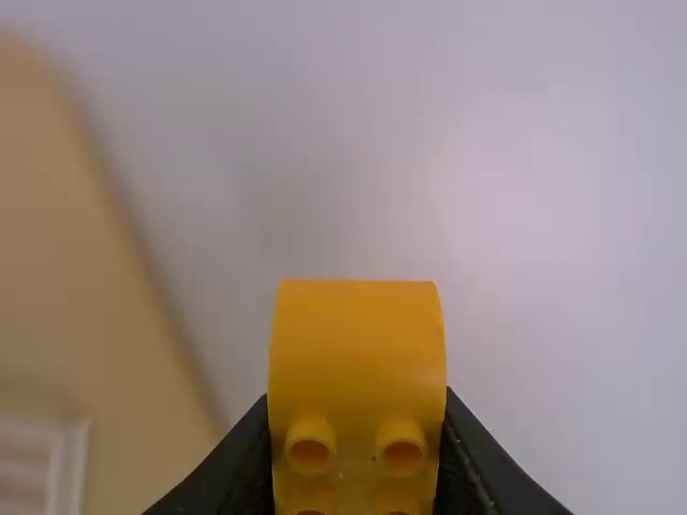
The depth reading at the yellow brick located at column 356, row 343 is 7.8 cm.
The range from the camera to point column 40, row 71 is 14.7 cm.
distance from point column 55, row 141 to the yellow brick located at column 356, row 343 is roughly 13.9 cm
